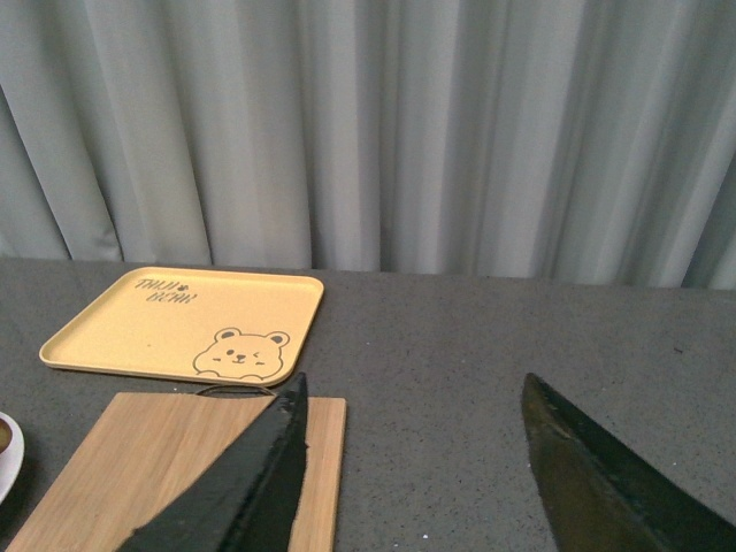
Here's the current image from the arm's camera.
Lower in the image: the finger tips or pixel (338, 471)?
pixel (338, 471)
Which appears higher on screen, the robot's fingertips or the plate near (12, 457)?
the robot's fingertips
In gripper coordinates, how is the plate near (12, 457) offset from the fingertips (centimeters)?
31.4 cm left, 25.5 cm down, 18.5 cm forward
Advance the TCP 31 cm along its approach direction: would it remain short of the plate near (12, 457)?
no
